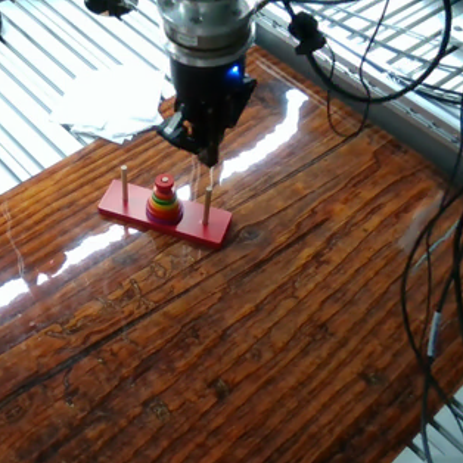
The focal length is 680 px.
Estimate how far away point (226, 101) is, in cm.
69.7
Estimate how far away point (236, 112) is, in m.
0.739
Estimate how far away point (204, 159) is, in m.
0.764
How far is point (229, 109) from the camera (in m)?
0.716
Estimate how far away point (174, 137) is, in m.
0.687
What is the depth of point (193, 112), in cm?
68.5
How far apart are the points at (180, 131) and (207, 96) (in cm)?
5.4
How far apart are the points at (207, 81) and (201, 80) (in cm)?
0.6
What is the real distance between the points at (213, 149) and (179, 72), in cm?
12.6
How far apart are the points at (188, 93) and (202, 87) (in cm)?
1.9
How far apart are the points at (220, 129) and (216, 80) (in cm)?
10.1
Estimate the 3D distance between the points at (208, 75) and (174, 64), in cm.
3.7
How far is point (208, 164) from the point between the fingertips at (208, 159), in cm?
1.0
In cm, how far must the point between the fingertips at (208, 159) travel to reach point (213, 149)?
3.1
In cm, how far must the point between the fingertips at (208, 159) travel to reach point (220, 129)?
5.6
